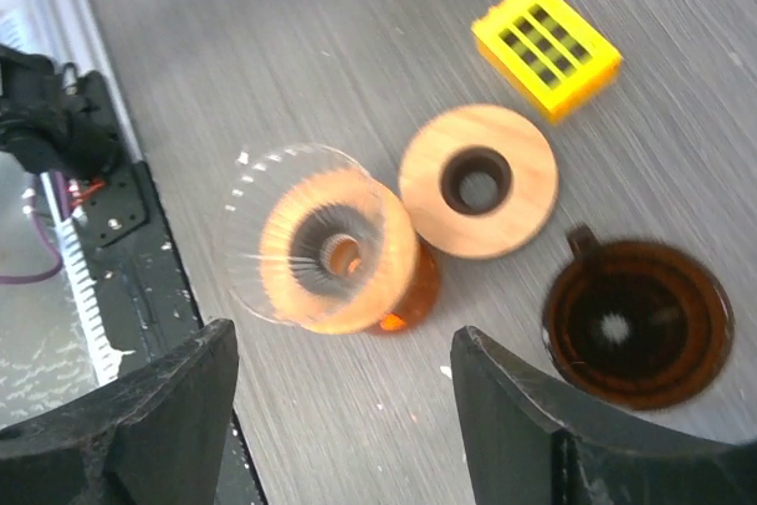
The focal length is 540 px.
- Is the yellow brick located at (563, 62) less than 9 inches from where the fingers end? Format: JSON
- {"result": false}
